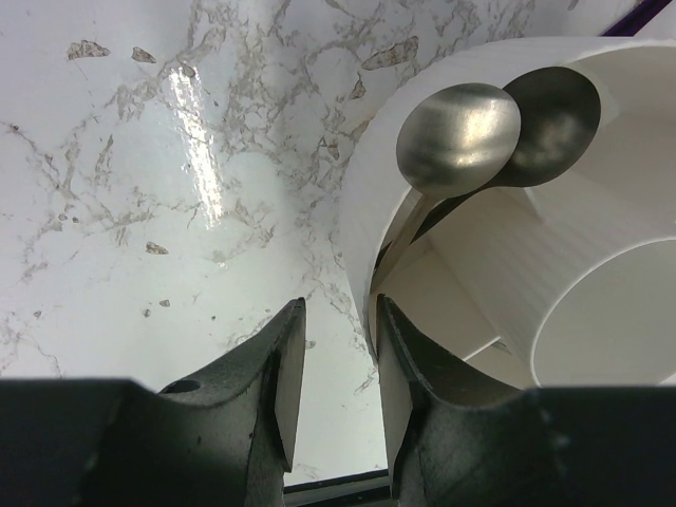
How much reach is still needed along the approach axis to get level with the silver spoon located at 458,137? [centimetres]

2.1 centimetres

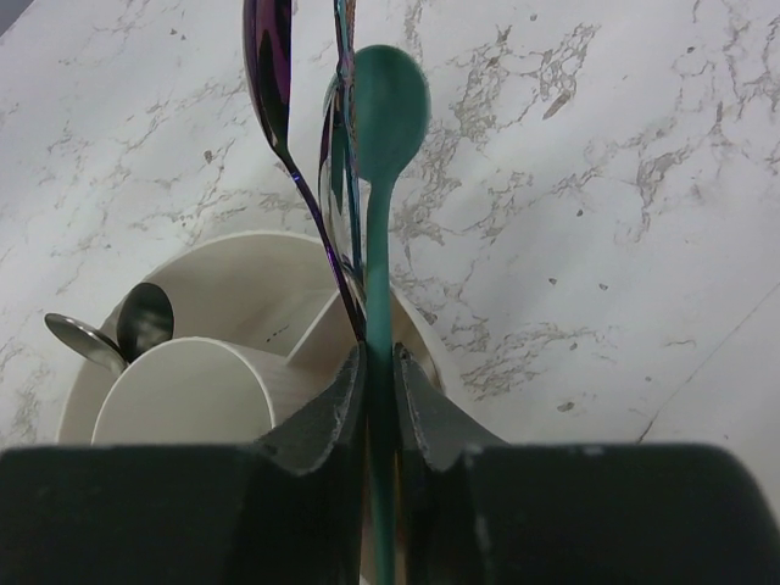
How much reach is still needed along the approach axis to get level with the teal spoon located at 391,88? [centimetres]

7.4 centimetres

